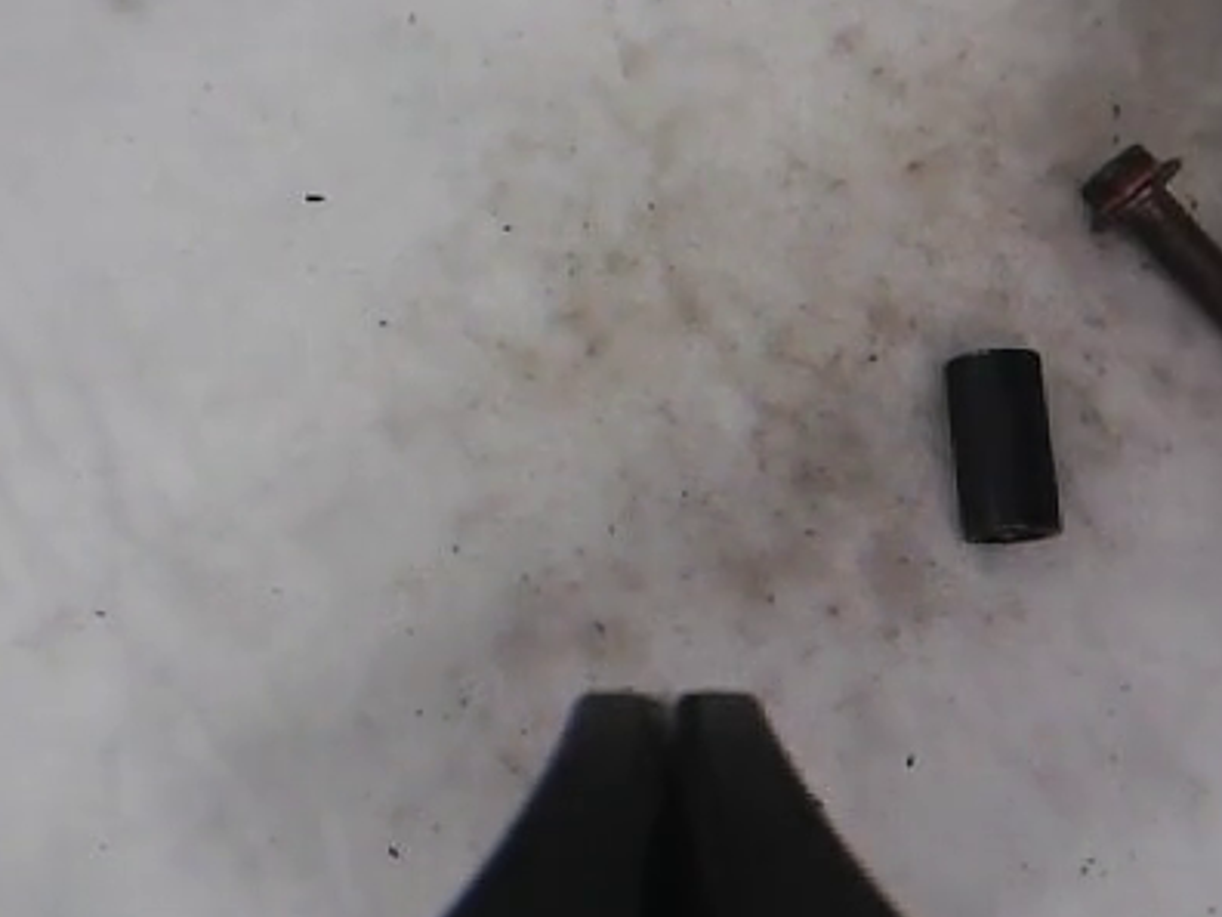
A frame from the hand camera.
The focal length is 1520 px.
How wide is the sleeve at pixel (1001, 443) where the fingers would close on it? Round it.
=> 2 centimetres
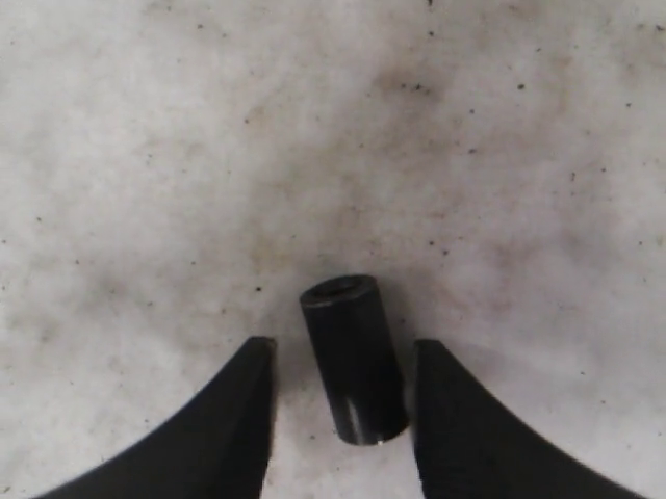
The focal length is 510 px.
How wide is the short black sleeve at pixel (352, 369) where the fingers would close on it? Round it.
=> 2 centimetres
